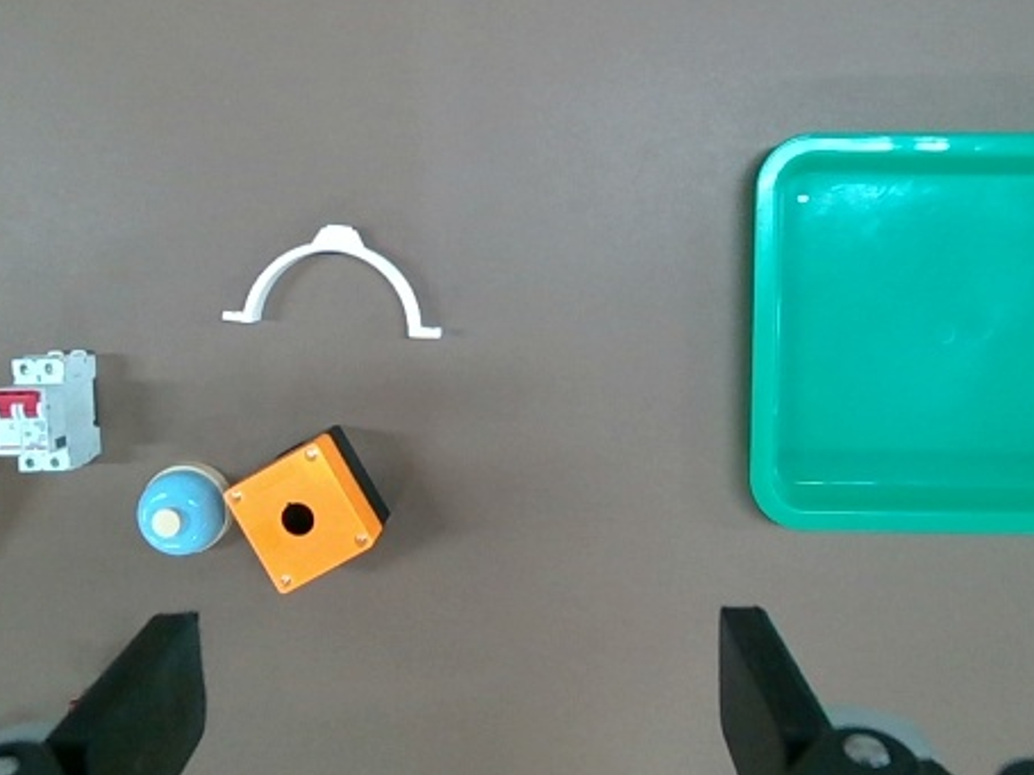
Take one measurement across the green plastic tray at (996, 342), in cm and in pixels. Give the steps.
Actual span ≈ 26.2 cm
Edges: (995, 135), (995, 530)
Apparent span = 530 - 135 = 395 px
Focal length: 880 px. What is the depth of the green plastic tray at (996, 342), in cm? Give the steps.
Depth = focal length · actual span / apparent span = 880 · 26.2 / 395 = 58.4 cm
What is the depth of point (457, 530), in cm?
62.9
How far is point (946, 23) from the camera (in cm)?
58.8
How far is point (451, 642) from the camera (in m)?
0.635
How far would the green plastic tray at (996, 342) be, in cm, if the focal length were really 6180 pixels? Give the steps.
Depth = focal length · actual span / apparent span = 6180 · 26.2 / 395 = 409.9 cm
